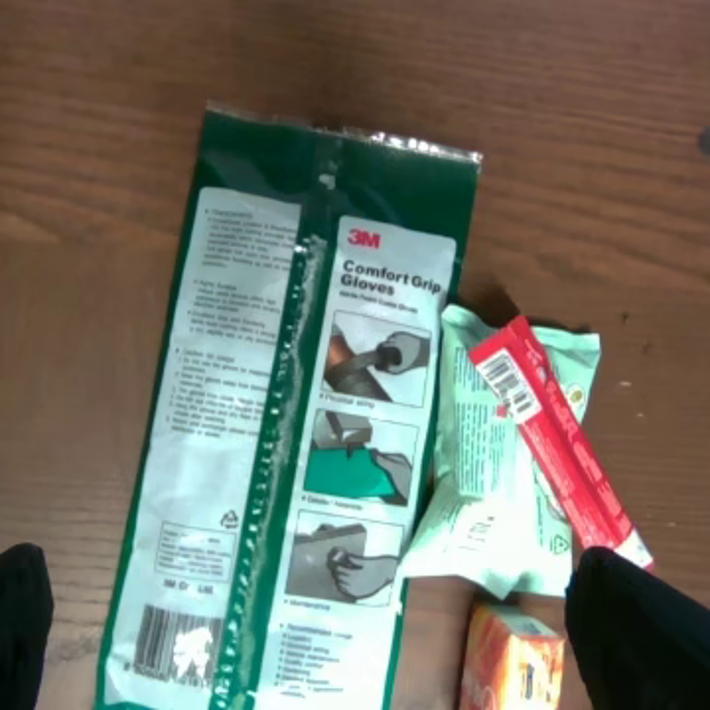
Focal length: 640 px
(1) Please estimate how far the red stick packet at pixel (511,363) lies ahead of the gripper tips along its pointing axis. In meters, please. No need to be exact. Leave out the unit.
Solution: 0.18
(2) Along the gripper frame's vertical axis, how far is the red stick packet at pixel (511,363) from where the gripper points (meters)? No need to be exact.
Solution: 0.06 down
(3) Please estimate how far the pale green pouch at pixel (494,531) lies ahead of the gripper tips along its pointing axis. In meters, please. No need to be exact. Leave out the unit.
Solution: 0.15
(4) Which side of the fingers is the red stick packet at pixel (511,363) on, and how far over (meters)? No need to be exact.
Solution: 0.09 right
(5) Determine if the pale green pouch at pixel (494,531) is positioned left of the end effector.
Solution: Nope.
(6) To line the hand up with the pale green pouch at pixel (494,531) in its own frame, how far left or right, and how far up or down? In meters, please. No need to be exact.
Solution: 0.08 right / 0.12 down
